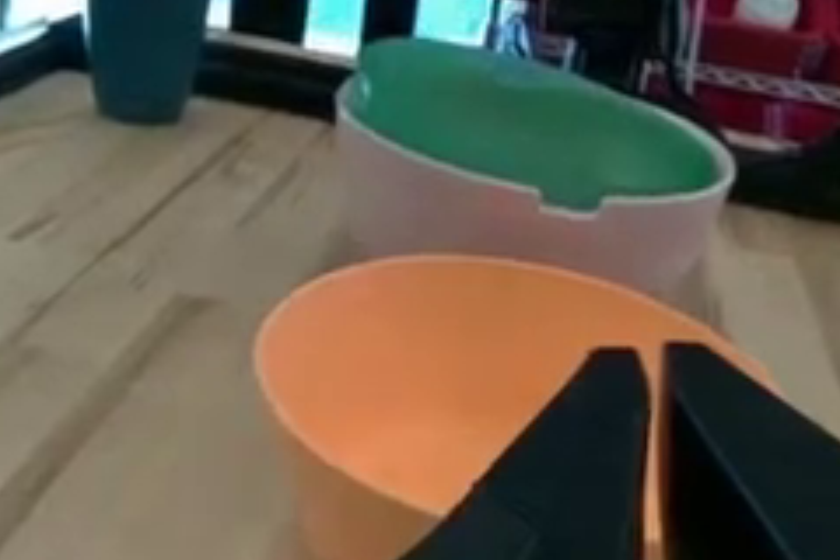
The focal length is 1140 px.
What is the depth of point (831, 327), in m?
0.615
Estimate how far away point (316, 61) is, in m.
0.847
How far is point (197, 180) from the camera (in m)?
0.641
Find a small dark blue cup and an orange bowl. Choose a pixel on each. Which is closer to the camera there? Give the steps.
Small dark blue cup: at (148, 29), depth ≈ 68.4 cm
Orange bowl: at (449, 393), depth ≈ 42.8 cm
Compare the depths: 42.8 < 68.4
Answer: orange bowl
